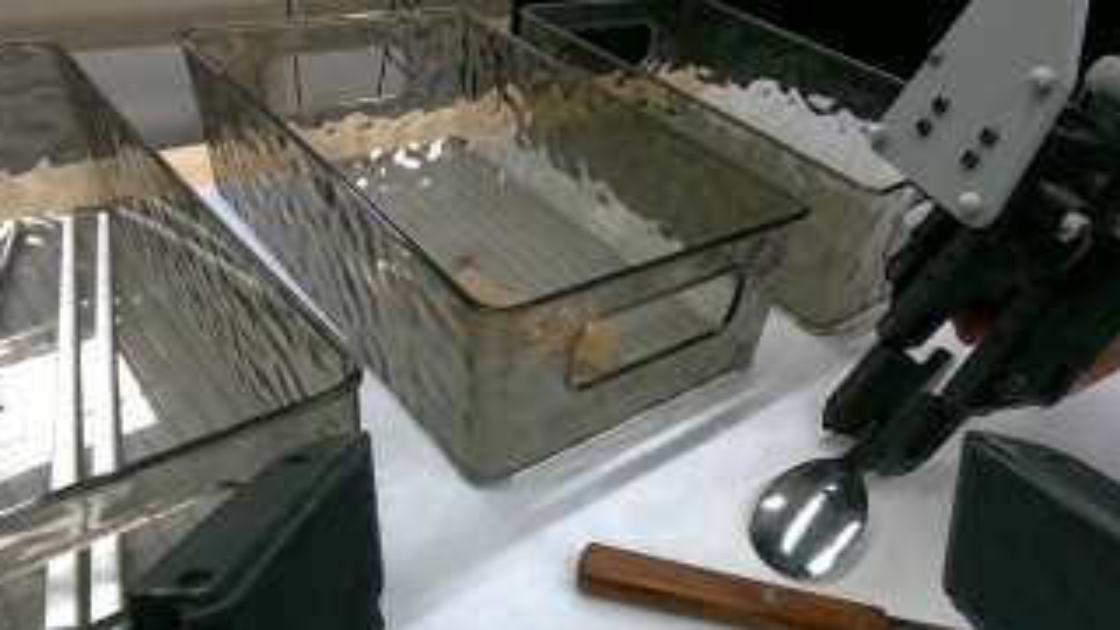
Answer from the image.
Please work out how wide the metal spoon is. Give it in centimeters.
4.1

